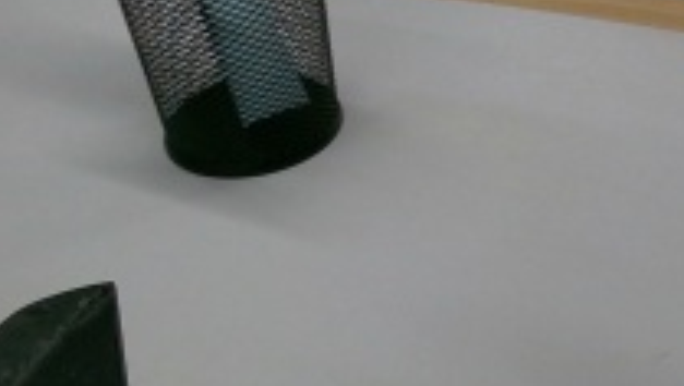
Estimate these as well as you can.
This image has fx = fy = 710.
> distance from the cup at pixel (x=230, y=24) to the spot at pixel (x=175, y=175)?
Approx. 3.0 inches.
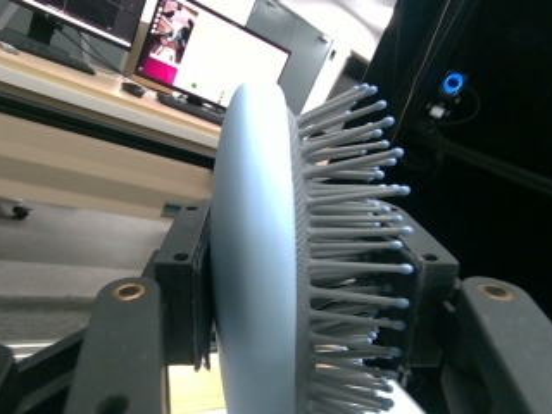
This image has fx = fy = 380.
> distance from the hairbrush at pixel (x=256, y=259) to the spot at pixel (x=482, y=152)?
Approx. 54.4 inches.
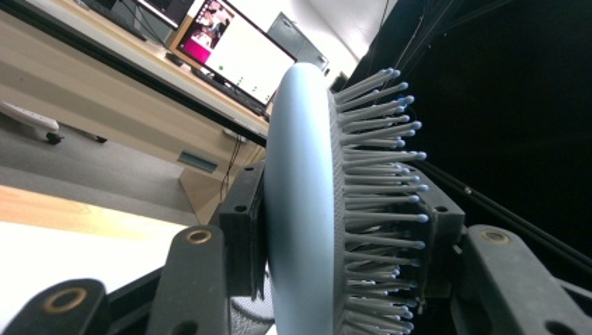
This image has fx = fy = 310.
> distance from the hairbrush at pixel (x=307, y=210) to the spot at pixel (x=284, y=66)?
Approx. 75.7 inches.
